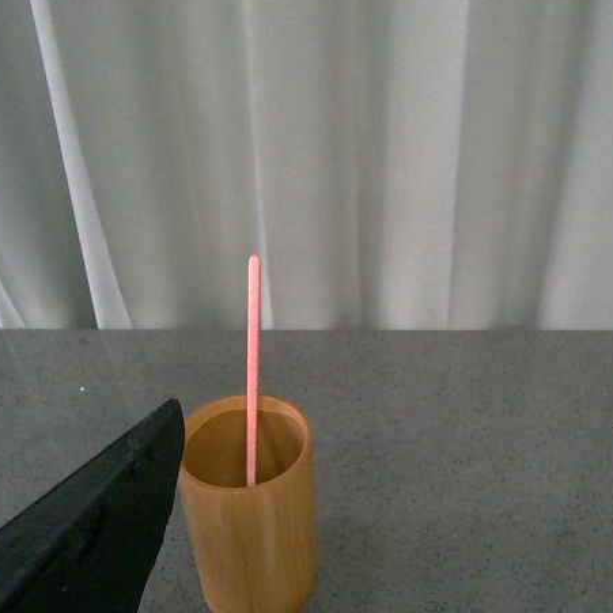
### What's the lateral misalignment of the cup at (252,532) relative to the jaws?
63 mm left

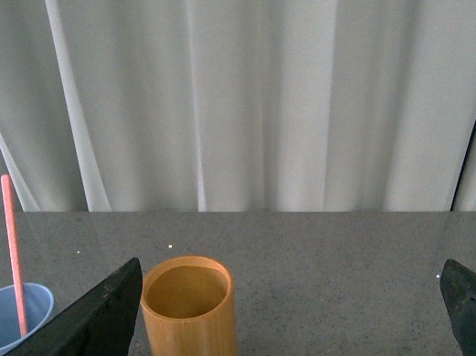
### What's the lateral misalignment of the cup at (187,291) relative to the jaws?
75 mm left

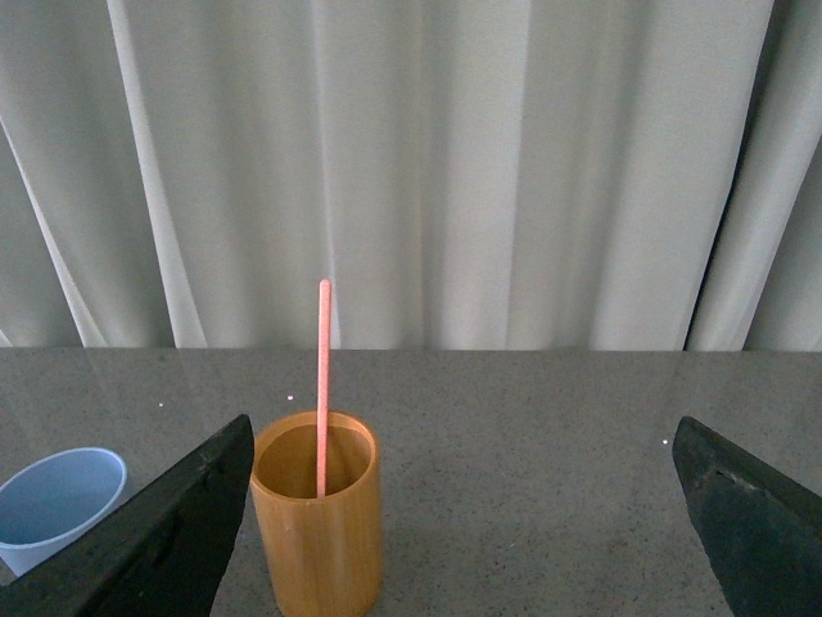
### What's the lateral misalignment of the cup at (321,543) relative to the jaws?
61 mm left

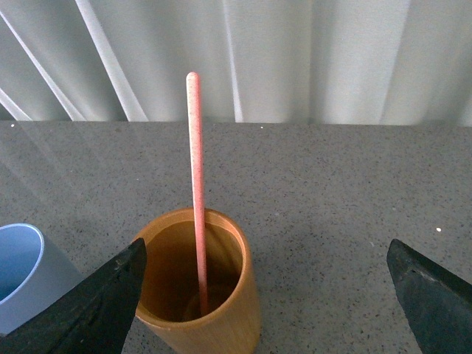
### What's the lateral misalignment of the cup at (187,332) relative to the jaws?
34 mm left

